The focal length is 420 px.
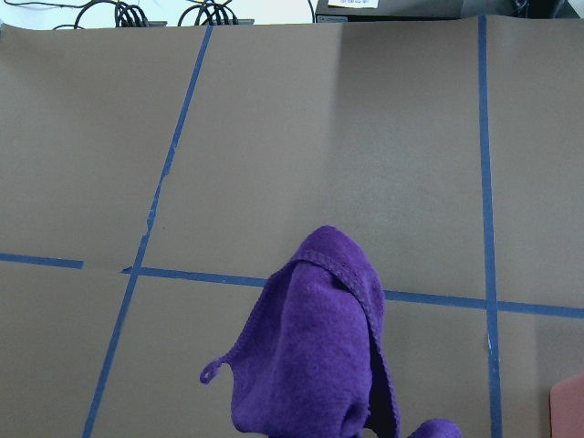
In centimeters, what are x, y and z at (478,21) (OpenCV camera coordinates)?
(25.6, -27.2, 58.2)

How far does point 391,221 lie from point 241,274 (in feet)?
0.598

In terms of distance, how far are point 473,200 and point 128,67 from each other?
1.737 ft

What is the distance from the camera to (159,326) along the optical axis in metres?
0.473

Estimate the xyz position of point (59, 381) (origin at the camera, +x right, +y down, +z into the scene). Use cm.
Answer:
(-25.7, 18.1, 46.3)

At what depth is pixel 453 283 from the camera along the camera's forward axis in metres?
0.446

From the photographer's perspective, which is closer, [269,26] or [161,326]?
[161,326]

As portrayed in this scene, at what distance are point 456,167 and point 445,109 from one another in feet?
0.279

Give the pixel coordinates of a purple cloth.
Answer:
(315, 346)

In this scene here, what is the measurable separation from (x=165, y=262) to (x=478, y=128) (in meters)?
0.413

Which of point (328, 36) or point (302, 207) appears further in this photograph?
point (328, 36)

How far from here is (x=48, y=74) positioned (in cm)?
66.5

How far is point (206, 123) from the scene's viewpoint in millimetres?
579

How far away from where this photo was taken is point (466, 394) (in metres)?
0.402

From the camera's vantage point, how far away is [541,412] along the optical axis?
15.25 inches

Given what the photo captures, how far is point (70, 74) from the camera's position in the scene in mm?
656

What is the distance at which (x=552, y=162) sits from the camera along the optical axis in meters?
0.484
